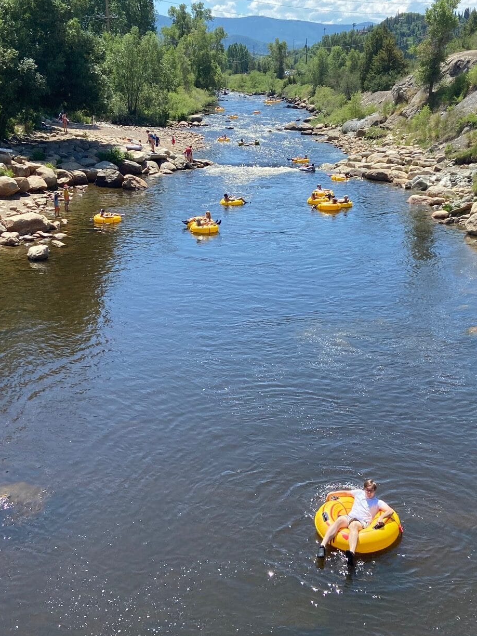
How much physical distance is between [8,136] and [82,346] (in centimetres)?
3003

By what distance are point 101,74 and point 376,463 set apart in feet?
125

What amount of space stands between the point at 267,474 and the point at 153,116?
195 ft

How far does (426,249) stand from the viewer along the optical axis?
27195 millimetres

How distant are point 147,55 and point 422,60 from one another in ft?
83.0

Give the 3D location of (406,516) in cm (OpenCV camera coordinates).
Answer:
(276, 324, 1109)

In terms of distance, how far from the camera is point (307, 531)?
10807 mm

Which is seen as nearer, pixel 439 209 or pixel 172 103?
pixel 439 209

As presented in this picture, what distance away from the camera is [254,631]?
896 centimetres

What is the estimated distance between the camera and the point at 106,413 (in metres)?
14.5

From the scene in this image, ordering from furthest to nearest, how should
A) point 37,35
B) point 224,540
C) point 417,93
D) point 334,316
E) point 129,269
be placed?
point 417,93 > point 37,35 > point 129,269 > point 334,316 > point 224,540

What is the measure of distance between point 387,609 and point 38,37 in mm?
40364

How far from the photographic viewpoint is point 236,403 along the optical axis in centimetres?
1472

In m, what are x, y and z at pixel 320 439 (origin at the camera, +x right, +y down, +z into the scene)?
(1.61, 2.37, 13.34)

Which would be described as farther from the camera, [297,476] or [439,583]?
[297,476]

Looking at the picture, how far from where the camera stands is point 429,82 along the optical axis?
2336 inches

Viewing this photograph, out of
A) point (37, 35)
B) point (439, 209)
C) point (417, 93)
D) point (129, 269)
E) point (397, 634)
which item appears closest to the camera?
point (397, 634)

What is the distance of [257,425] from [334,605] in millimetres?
4896

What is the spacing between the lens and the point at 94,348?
58.4ft

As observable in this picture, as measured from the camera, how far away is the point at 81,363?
16927mm

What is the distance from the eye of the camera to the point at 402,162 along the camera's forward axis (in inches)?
1833

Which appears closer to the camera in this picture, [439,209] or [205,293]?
[205,293]

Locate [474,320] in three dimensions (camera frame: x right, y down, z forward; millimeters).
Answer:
(6780, 65, 19163)
